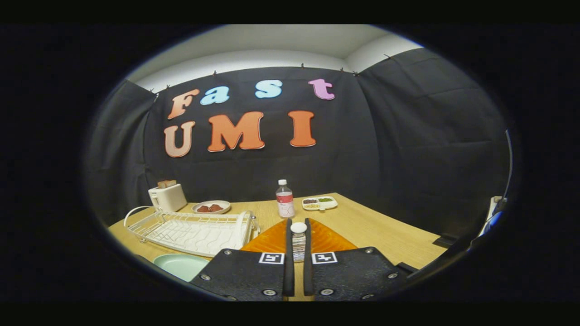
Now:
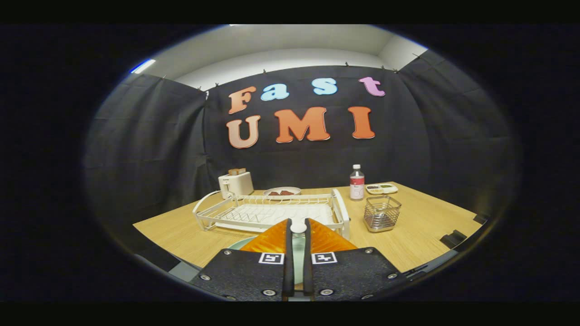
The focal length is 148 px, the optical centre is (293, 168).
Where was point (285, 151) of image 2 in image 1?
[219, 161]
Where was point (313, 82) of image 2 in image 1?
[258, 84]
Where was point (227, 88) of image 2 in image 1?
[174, 91]
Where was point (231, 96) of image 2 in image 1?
[174, 99]
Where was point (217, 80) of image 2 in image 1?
[169, 82]
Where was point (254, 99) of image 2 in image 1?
[194, 103]
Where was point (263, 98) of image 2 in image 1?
[202, 101]
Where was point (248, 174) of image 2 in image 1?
[178, 186]
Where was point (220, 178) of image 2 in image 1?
[149, 191]
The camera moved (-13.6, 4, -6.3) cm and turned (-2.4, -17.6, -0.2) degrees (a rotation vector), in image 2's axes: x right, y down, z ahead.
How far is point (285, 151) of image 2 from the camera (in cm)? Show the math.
Match in image 1: (219, 161)
Lens distortion: too large to triangulate
Estimated depth ≈ 93.5 cm
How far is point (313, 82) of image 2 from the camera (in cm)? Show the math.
Match in image 1: (258, 84)
Lens distortion: too large to triangulate
Estimated depth ≈ 85.0 cm
